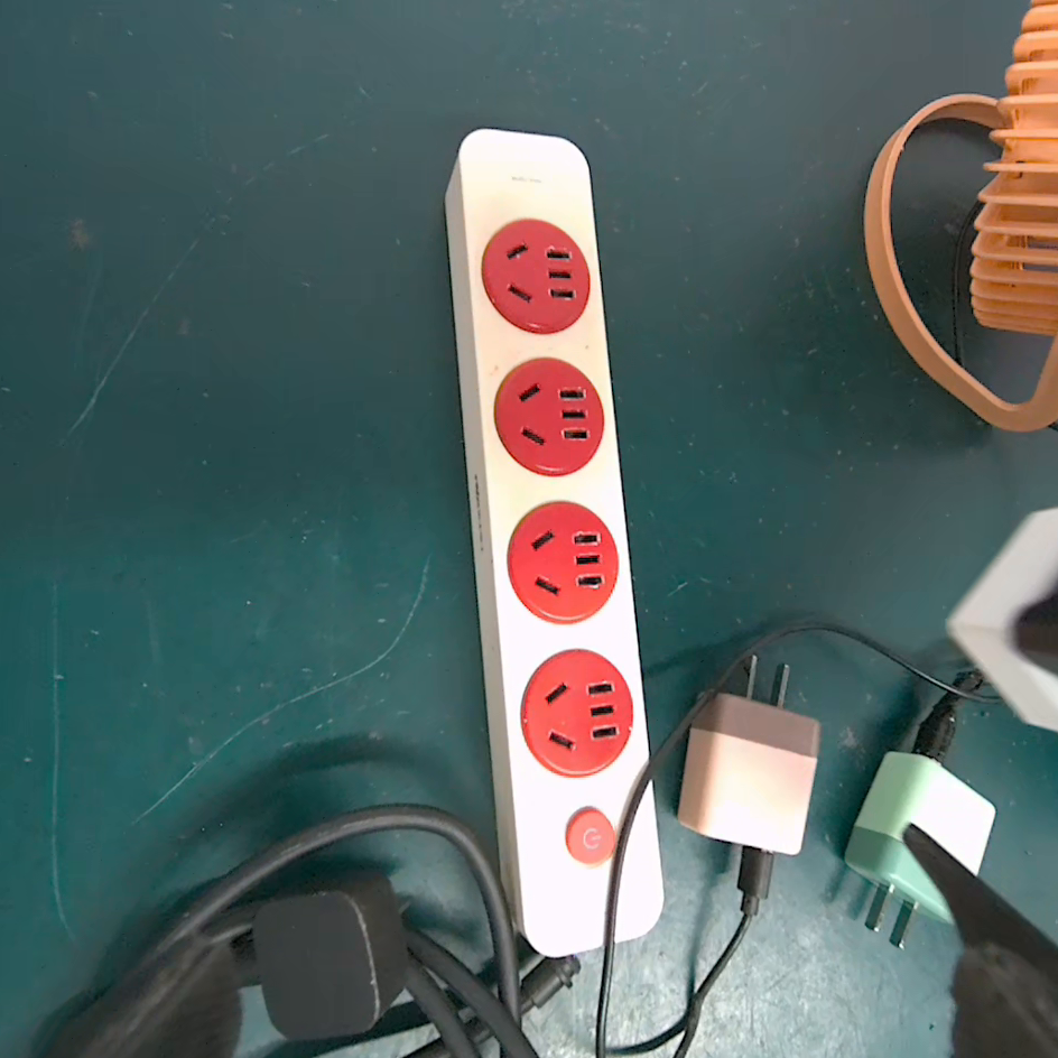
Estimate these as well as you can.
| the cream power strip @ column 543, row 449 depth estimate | 9.3in |
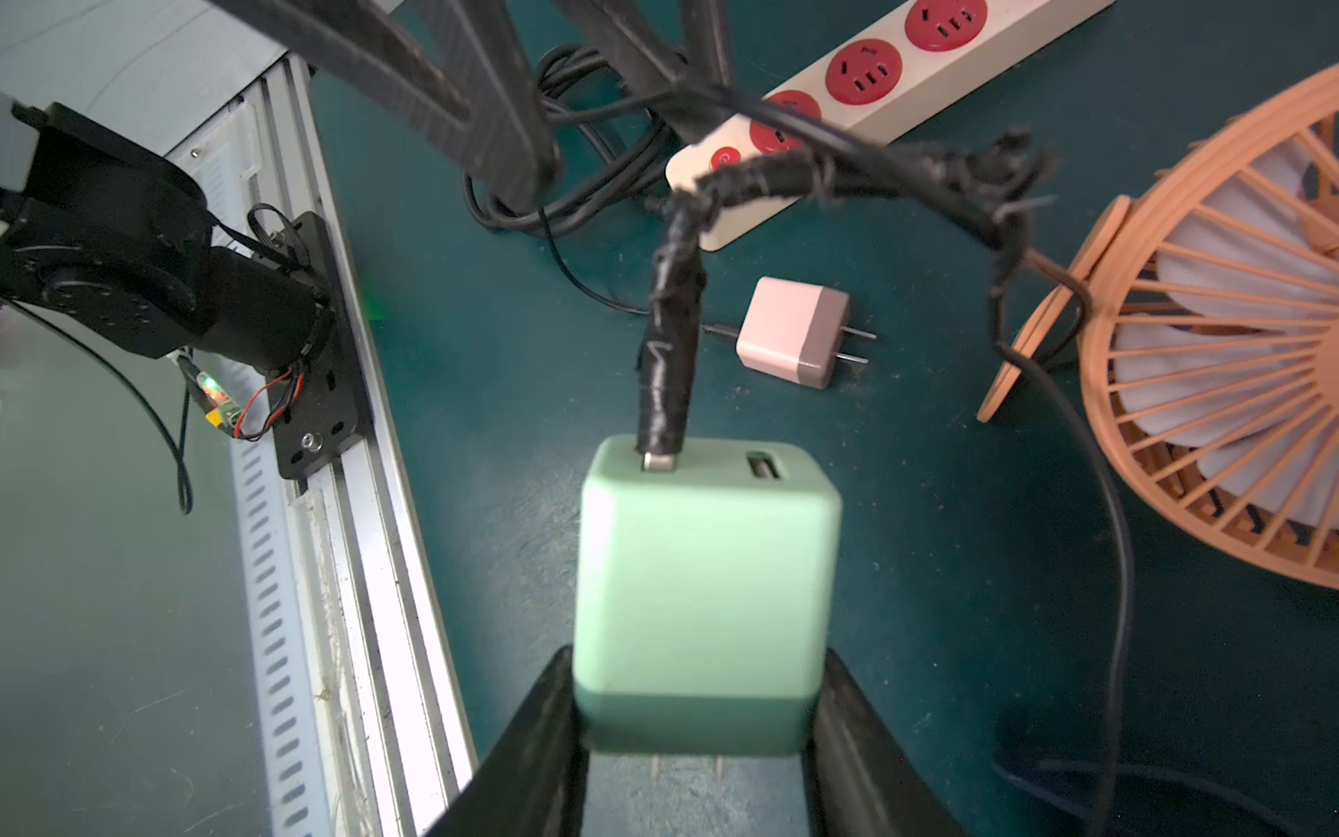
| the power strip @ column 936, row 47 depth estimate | 9.3in |
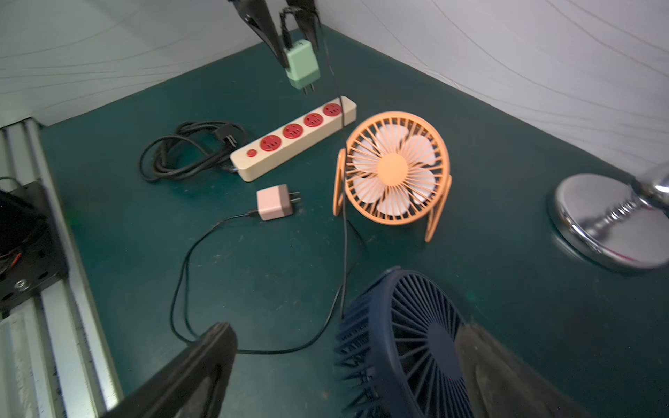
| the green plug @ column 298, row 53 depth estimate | 11.9in |
